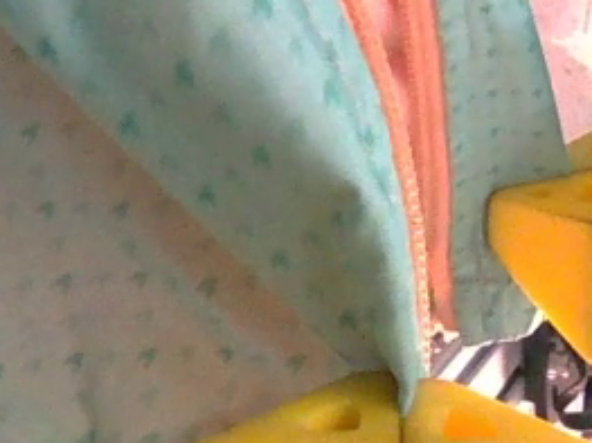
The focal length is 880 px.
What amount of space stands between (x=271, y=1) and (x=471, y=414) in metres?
0.046

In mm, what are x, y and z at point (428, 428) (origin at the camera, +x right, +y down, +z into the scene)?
(12, 18, 80)

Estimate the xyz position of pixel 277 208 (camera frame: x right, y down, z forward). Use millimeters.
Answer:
(-2, -2, 97)

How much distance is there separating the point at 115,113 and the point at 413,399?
0.147ft

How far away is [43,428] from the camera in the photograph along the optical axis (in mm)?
127

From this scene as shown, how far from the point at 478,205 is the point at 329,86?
4.30 inches

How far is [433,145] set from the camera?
0.599 feet

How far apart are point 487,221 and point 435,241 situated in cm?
1.3

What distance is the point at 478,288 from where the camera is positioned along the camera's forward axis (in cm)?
20.5

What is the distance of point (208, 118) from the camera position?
9.5 centimetres

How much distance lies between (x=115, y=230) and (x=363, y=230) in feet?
0.125

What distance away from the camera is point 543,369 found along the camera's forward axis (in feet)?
1.261

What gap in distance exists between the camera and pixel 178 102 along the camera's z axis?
0.095 metres

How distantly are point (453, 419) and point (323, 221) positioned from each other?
0.083 ft

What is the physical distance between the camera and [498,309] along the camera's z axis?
8.17 inches

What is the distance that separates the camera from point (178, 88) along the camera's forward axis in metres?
0.095

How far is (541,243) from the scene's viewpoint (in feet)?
0.593

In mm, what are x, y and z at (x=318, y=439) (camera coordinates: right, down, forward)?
(2, 19, 80)
